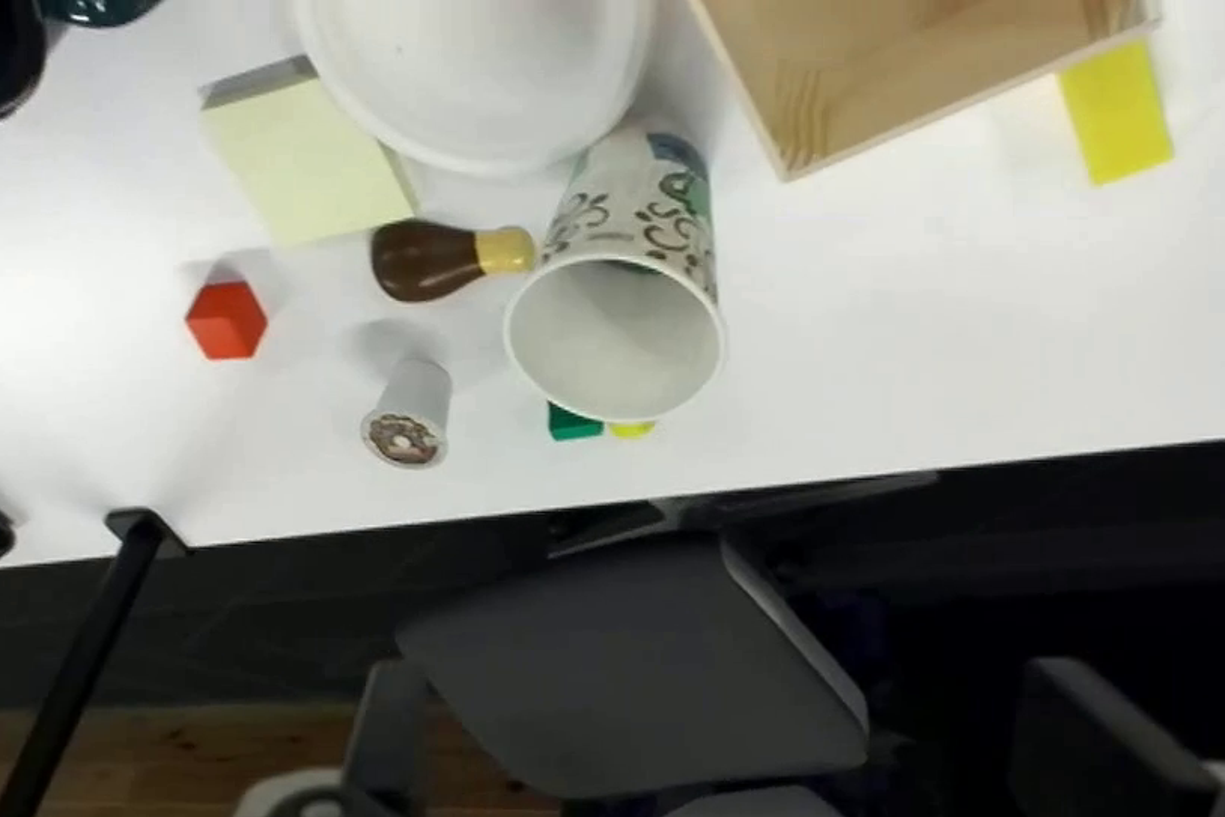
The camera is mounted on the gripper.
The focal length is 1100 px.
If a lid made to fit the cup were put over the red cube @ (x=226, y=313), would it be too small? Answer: No.
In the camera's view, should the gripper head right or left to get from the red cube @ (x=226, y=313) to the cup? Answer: Right.
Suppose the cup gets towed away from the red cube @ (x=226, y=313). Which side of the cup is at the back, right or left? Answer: Left.
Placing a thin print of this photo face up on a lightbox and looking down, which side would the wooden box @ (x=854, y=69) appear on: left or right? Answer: Right.
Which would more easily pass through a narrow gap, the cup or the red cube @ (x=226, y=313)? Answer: The red cube.
